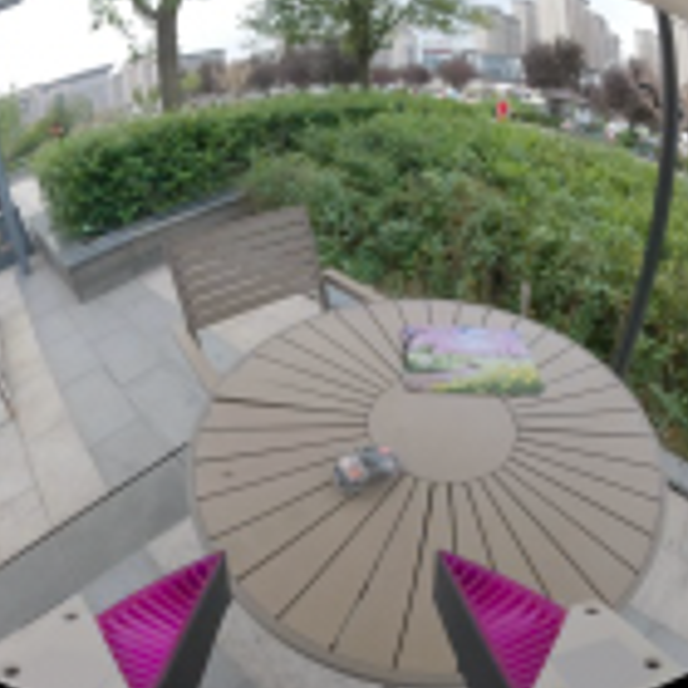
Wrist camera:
How far off is the point at x=493, y=208 from the mat at x=474, y=356? [m] Number only. Answer: 1.64
What's the depth to the mat at x=474, y=356? [m] Number only. Answer: 0.84
Does the point at x=233, y=130 or the mouse at x=380, y=469 sit farther from the camera? Answer: point at x=233, y=130
how far behind the point at x=218, y=454, depth-wise, is the point at x=641, y=390? [m] Number only. Answer: 0.96
I want to know how far the point at x=464, y=46 is from the camera. [m] Number only. Answer: 5.23
What depth would a depth sensor at the camera report for the round slatted worktop at x=326, y=538? [m] Number only. Answer: 0.53
